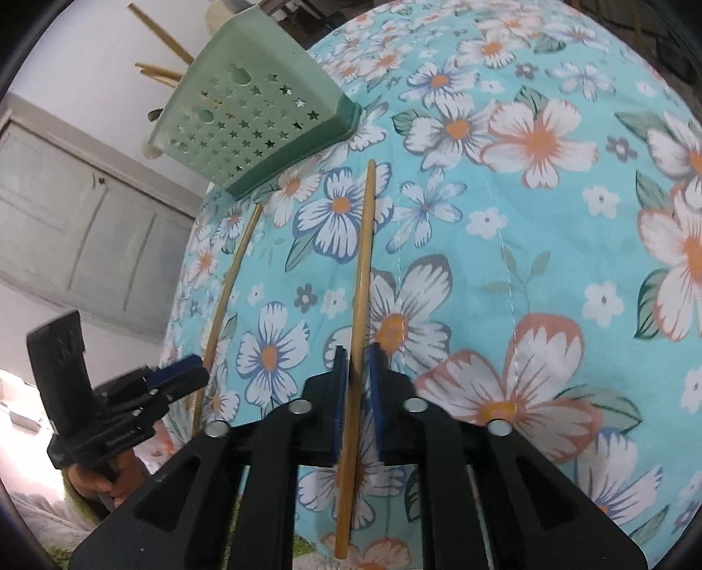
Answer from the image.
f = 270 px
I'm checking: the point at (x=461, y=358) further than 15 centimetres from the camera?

No.

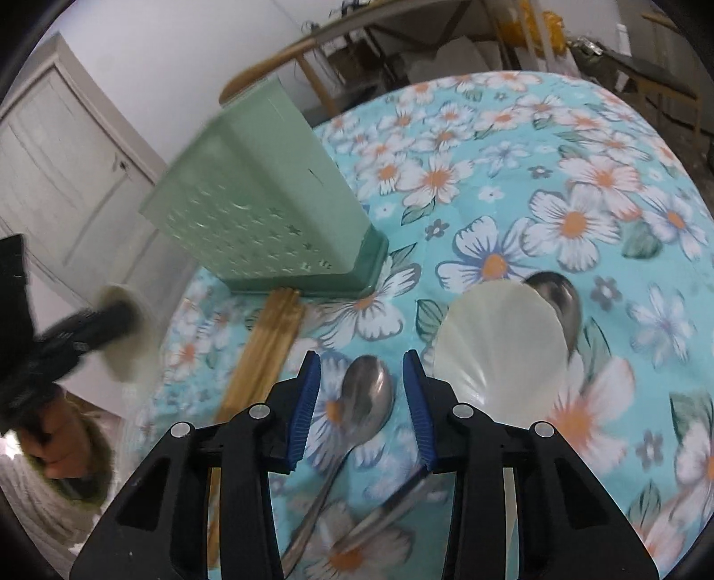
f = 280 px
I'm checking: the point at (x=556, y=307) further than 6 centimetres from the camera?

Yes.

